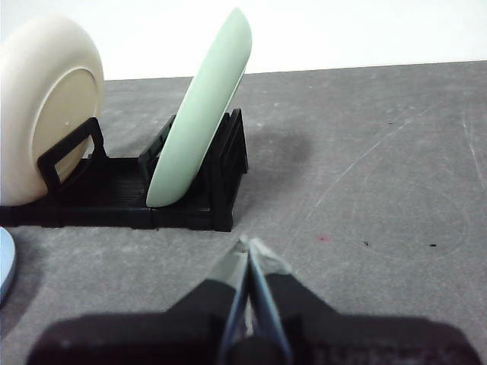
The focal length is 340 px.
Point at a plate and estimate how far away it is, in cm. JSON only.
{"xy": [211, 89], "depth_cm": 24.4}
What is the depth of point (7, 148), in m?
0.278
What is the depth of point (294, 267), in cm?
28.1
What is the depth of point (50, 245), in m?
0.332
